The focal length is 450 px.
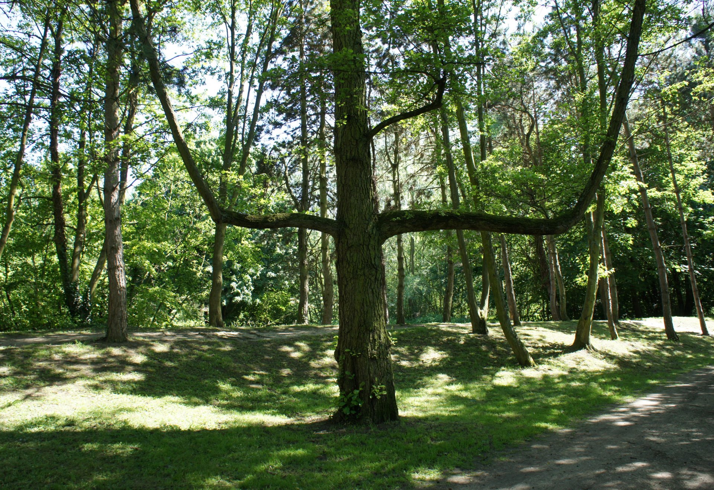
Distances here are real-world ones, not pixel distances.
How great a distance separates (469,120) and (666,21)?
546 centimetres

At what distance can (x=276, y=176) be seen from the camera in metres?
18.2

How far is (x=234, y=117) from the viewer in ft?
48.6

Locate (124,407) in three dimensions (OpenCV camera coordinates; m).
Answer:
(-3.48, 2.44, 6.75)

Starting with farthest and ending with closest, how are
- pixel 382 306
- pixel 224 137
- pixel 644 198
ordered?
1. pixel 224 137
2. pixel 644 198
3. pixel 382 306

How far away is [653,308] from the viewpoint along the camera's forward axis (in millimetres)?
28250

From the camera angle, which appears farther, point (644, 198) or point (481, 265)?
point (481, 265)

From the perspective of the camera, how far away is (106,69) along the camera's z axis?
8492 mm

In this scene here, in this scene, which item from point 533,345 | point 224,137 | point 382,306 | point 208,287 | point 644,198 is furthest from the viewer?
point 208,287

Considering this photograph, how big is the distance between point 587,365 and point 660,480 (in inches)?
366

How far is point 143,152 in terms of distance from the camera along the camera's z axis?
1034 cm

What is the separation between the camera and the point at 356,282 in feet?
19.5

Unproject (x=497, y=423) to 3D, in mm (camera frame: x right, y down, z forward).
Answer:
(2072, 2630, 6648)

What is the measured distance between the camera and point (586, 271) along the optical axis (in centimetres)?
1828

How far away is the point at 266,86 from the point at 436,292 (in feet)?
70.4

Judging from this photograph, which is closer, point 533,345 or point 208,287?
point 533,345

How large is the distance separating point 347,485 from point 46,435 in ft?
12.2

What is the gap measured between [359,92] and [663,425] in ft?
20.1

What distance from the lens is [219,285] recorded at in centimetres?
1434

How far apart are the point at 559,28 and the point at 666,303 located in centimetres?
1076

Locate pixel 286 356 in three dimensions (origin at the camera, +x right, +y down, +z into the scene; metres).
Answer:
(-1.82, 2.87, 11.54)

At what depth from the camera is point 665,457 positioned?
4.60 meters

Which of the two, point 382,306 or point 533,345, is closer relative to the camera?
point 382,306
